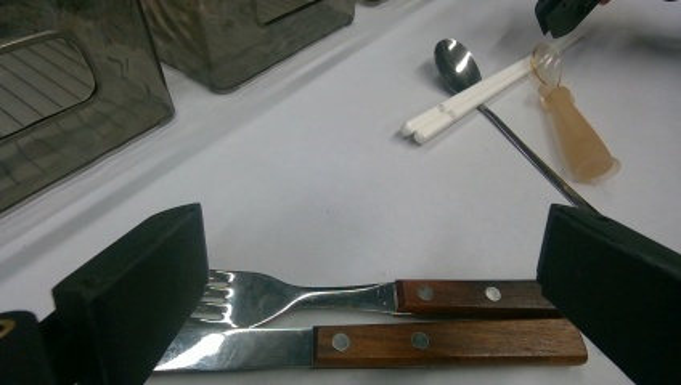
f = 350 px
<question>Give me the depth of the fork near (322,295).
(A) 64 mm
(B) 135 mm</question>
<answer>(B)</answer>
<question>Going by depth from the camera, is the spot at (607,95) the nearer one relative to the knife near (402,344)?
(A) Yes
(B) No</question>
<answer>(B)</answer>
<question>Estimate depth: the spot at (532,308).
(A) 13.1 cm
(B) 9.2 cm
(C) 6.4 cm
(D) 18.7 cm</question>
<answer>(A)</answer>
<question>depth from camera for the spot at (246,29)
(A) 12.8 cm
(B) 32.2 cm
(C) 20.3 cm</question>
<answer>(C)</answer>
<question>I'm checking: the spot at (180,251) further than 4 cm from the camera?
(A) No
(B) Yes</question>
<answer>(B)</answer>
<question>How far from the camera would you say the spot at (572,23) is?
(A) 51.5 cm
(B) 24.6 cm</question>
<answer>(B)</answer>
